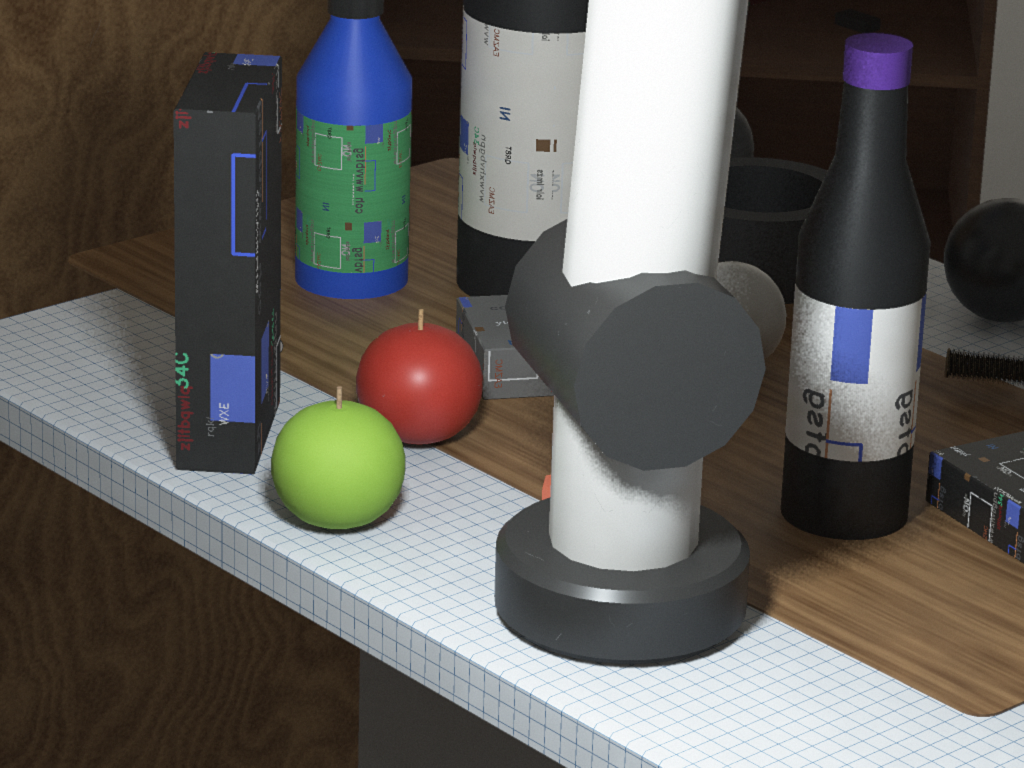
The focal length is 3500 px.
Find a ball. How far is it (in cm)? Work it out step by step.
Pixel: (989, 260)
Opposite edges: (983, 202), (983, 317)
Span in pixels = 317 − 202 = 115 px
Physical span ≈ 6.1 cm
Distance from the camera = focal length × physical span / span in pixels = 3500 × 6.1 / 115 = 185.7 cm
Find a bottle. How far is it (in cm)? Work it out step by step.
Pixel: (859, 314)
Opposite edges: (841, 539), (880, 33)
Span in pixels = √((880 − 841)² + (539 − 33)²) = 508 px
Physical span ≈ 23.6 cm
Distance from the camera = focal length × physical span / span in pixels = 3500 × 23.6 / 508 = 162.6 cm
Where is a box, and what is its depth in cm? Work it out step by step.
Pixel: (227, 261)
Opposite edges: (228, 53), (228, 472)
Span in pixels = 472 − 53 = 419 px
Physical span ≈ 20.0 cm
Distance from the camera = focal length × physical span / span in pixels = 3500 × 20.0 / 419 = 167.1 cm
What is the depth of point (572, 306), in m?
1.464
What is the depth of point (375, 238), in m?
1.872
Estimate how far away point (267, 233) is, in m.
1.667
